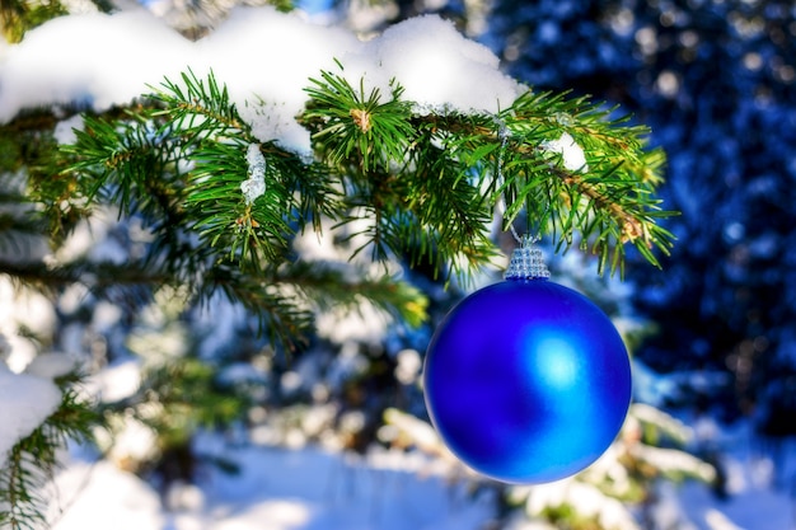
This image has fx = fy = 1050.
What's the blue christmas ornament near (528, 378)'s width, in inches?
About 2.8 in across.
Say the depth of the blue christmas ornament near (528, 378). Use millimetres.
The depth is 358 mm.
